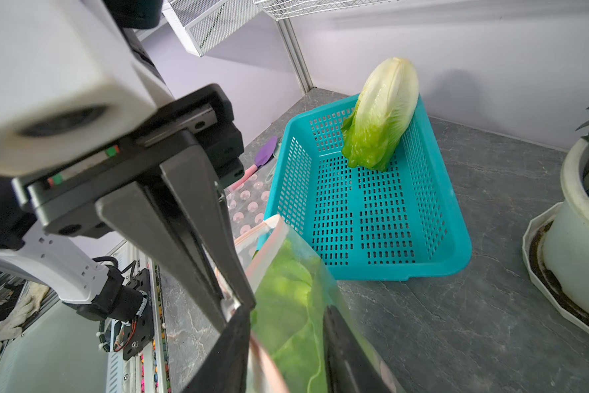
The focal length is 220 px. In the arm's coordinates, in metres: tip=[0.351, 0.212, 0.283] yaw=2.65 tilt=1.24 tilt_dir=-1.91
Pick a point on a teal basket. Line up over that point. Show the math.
Teal basket: at (383, 226)
Spot straight below the gripper: (378, 383)
Offset right in the image ~ 0.062 m
Offset up in the image ~ 0.199 m
Image right, in the arm's axes = (cos(yaw), sin(yaw)) = (cos(2.65), sin(2.65)) = (-0.882, 0.472)
Image up, in the arm's axes = (-sin(yaw), cos(yaw)) = (-0.472, -0.882)
Move = offset right * image right + offset up * image up = 0.062 * (-0.882, 0.472) + 0.199 * (-0.472, -0.882) = (-0.149, -0.146) m
New position = tip + move = (0.351, 0.212) + (-0.149, -0.146) = (0.202, 0.066) m
Length of the move = sqrt((-0.149)**2 + (-0.146)**2) = 0.209 m
Lined up before moving (within 0.02 m)? 0.209 >= 0.02, so no
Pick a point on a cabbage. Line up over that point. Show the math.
Cabbage: at (374, 128)
Spot straight below the gripper: (378, 383)
Offset right in the image ~ 0.093 m
Offset up in the image ~ 0.313 m
Image right, in the arm's axes = (cos(yaw), sin(yaw)) = (cos(2.65), sin(2.65)) = (-0.882, 0.472)
Image up, in the arm's axes = (-sin(yaw), cos(yaw)) = (-0.472, -0.882)
Move = offset right * image right + offset up * image up = 0.093 * (-0.882, 0.472) + 0.313 * (-0.472, -0.882) = (-0.230, -0.232) m
New position = tip + move = (0.351, 0.212) + (-0.230, -0.232) = (0.121, -0.020) m
Length of the move = sqrt((-0.230)**2 + (-0.232)**2) = 0.327 m
Lined up before moving (within 0.02 m)? 0.327 >= 0.02, so no
